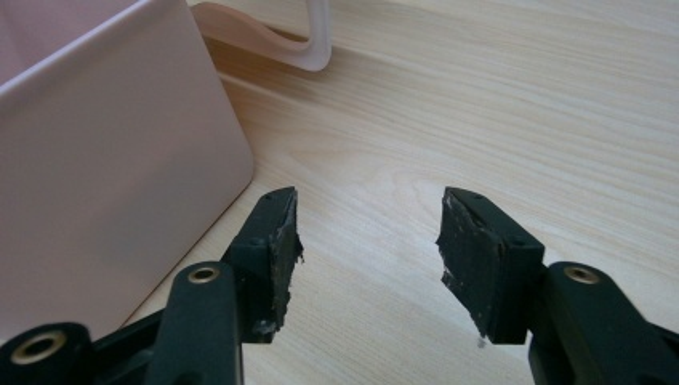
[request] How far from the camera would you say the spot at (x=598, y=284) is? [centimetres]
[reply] 6.4 centimetres
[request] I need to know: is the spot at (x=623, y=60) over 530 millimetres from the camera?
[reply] No
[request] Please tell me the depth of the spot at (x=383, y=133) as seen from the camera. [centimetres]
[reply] 24.7 centimetres
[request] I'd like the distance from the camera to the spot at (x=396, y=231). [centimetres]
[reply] 20.5 centimetres
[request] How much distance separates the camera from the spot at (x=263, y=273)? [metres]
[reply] 0.073 metres
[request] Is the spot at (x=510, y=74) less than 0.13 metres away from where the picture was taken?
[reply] No
